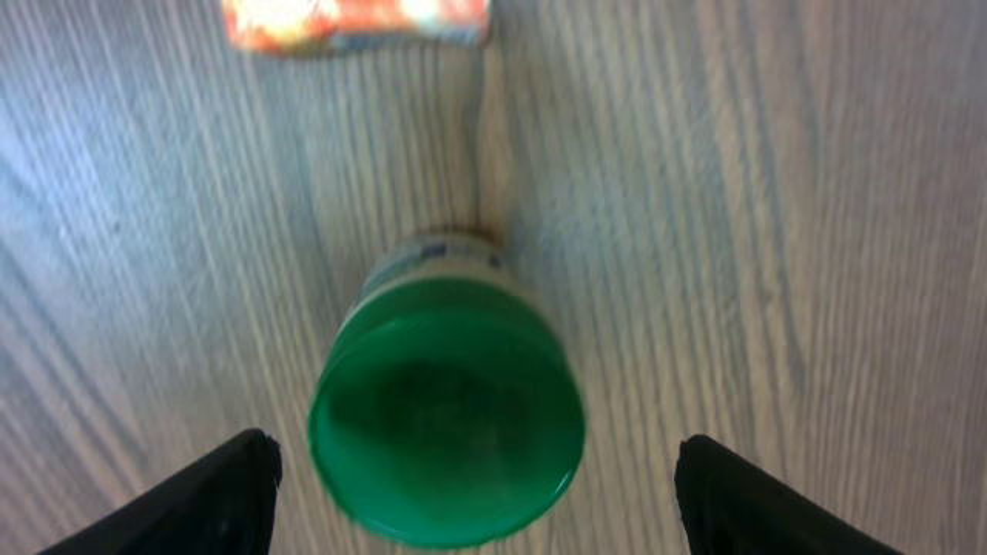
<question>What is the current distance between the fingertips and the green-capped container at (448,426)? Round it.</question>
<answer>Distance is 2 centimetres.</answer>
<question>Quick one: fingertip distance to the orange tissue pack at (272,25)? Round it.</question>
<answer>13 centimetres away.</answer>
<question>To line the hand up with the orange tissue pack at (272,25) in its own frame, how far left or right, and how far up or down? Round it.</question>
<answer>You'd move 6 centimetres left and 8 centimetres up.</answer>
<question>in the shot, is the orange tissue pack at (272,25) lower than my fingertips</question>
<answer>No.</answer>
